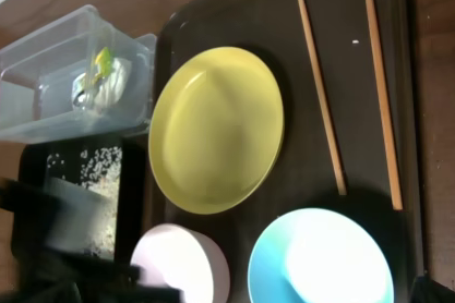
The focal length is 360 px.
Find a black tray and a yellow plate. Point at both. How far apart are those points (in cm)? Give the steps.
Black tray: pixel (244, 17), depth ≈ 39.8 cm
Yellow plate: pixel (215, 134), depth ≈ 40.4 cm
Offset in the image plane ≈ 13.6 cm
Depth offset = 40.4 − 39.8 = 0.6 cm
Distance = √(offset in the image plane² + depth offset²) = √(13.6² + 0.6²) = 13.6 cm
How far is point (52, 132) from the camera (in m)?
0.49
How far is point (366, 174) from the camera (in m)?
0.31
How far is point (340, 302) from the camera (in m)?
0.31
